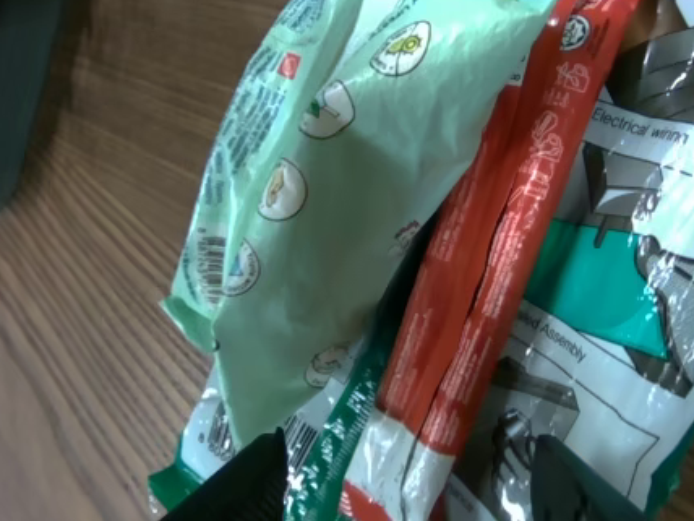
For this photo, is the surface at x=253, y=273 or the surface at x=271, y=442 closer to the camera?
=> The surface at x=271, y=442
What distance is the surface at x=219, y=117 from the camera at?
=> 20.7 centimetres
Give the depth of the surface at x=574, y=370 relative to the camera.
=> 10.7 centimetres
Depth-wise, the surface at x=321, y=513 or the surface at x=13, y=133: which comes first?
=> The surface at x=321, y=513
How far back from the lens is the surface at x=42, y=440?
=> 27.5 centimetres
